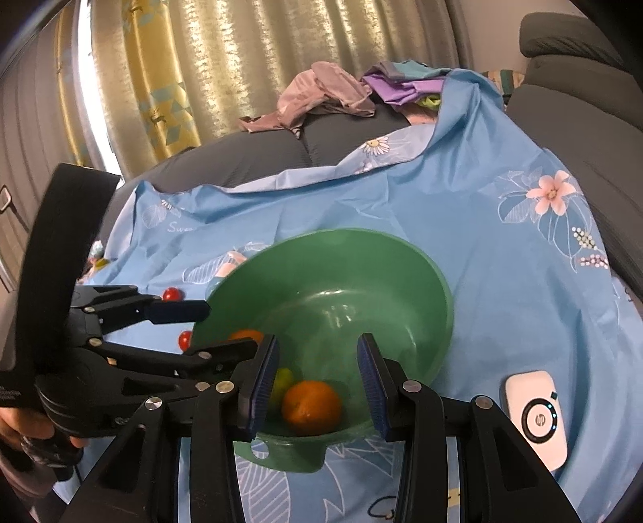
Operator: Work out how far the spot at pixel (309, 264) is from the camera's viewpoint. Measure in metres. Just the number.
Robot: 0.271
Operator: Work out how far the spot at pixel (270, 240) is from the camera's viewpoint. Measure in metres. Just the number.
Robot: 0.409
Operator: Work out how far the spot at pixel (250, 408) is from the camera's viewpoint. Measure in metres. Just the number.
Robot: 0.068
